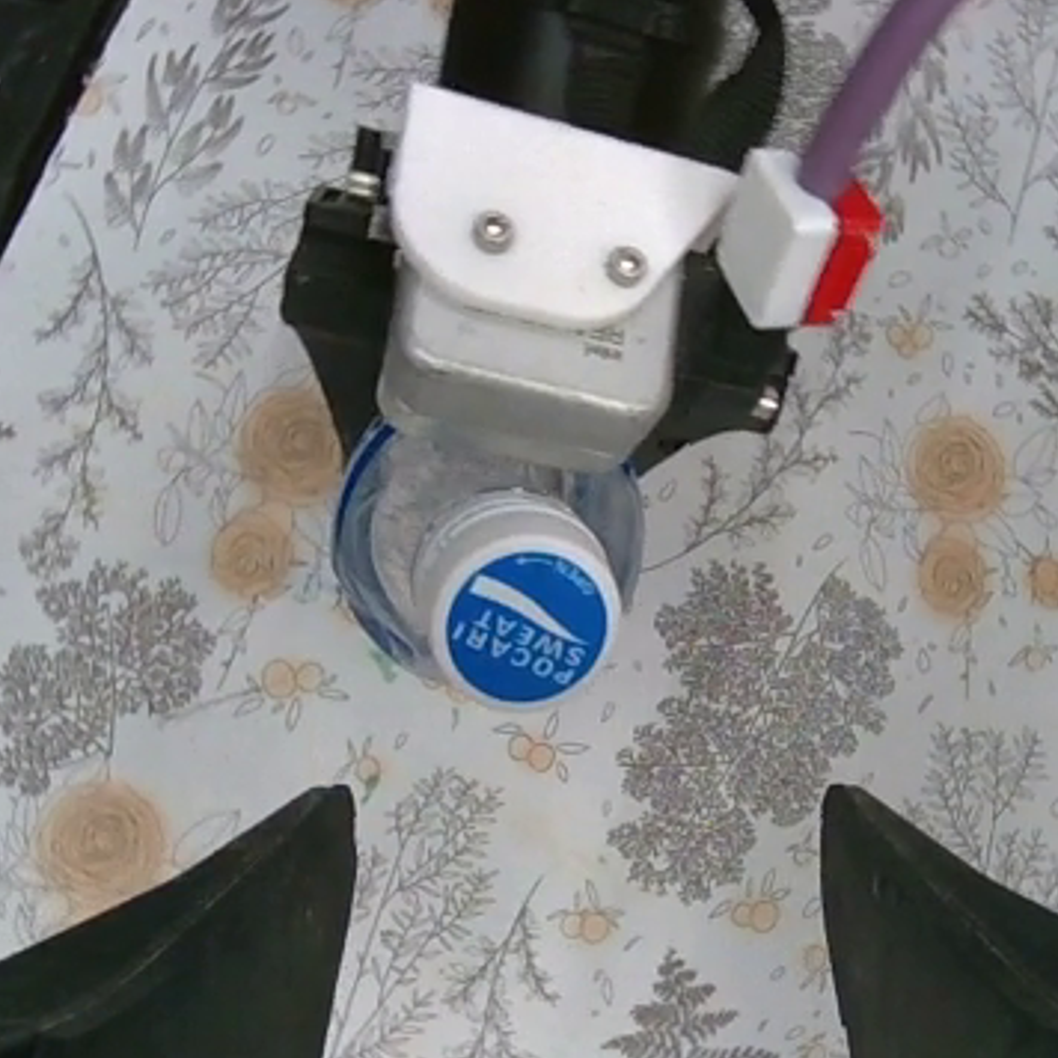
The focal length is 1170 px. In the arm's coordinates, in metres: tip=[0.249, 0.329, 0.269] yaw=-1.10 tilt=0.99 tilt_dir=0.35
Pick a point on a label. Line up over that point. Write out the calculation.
Label: pixel (524, 622)
Where the gripper would land: (463, 805)
Offset right in the picture ≈ -0.005 m, ignoring height (the point only appears right of the landing spot because of the viewpoint)
Offset up in the picture ≈ 0.028 m
Picture right, in the arm's axes = (cos(yaw), sin(yaw)) = (cos(-1.10), sin(-1.10)) = (0.454, -0.891)
Picture up, in the arm's axes = (-sin(yaw), cos(yaw)) = (0.891, 0.454)
Move = offset right × picture right + offset up × picture up = -0.005 × (0.454, -0.891) + 0.028 × (0.891, 0.454) = (0.023, 0.017) m
Goal = tip + move = (0.249, 0.329) + (0.023, 0.017) = (0.272, 0.346) m
Distance to move = √(0.023² + 0.017²) = 0.029 m
Lined up already (within 0.02 m)? 0.029 ≥ 0.02, so no
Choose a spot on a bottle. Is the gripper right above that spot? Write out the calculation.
Bottle: pixel (485, 566)
Where the gripper would land: (463, 805)
Offset right in the picture ≈ -0.011 m
Offset up in the picture ≈ 0.036 m
Picture right, in the arm's axes = (cos(yaw), sin(yaw)) = (cos(-1.10), sin(-1.10)) = (0.454, -0.891)
Picture up, in the arm's axes = (-sin(yaw), cos(yaw)) = (0.891, 0.454)
Move = offset right × picture right + offset up × picture up = -0.011 × (0.454, -0.891) + 0.036 × (0.891, 0.454) = (0.027, 0.026) m
Goal = tip + move = (0.249, 0.329) + (0.027, 0.026) = (0.276, 0.355) m
Distance to move = √(0.027² + 0.026²) = 0.037 m
Lined up (within 0.02 m)? 0.037 ≥ 0.02, so no
